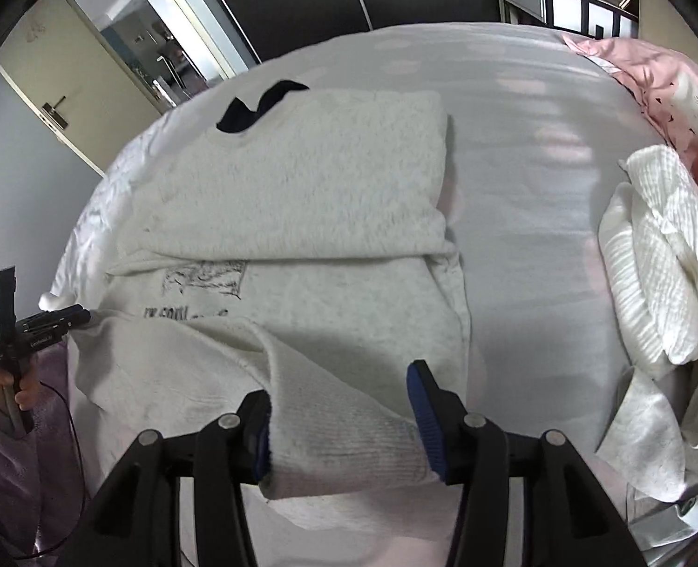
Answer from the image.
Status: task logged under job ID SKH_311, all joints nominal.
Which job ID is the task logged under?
The task is logged under job ID SKH_311.
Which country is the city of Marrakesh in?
Morocco
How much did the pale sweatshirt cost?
I can't tell from the photo.
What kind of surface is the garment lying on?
It's lying on a light-coloured sheet that looks like bedding.
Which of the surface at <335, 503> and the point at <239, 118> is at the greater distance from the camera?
the point at <239, 118>
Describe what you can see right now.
My black gripper is holding part of a pale, partly folded garment, with another gripper at the left, more fabric at the right and a door in the background.
